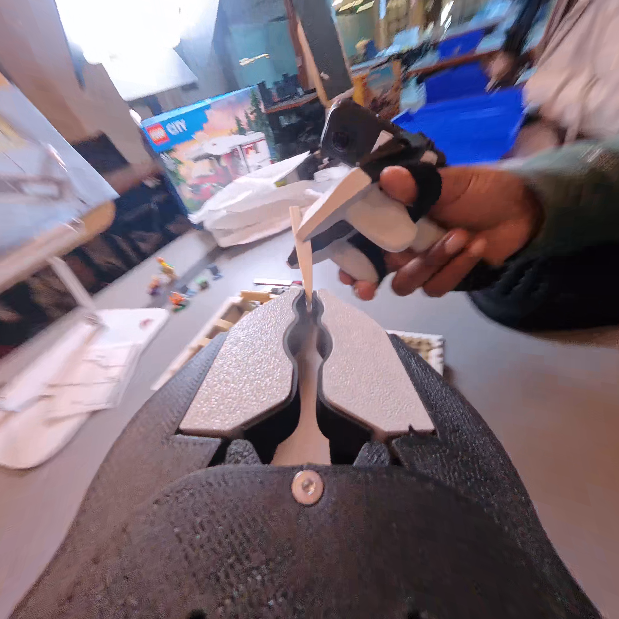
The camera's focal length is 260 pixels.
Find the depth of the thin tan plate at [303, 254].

146mm

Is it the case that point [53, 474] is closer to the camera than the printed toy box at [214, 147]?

yes

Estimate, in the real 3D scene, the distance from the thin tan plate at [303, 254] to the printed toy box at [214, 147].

579mm

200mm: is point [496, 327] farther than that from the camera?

yes

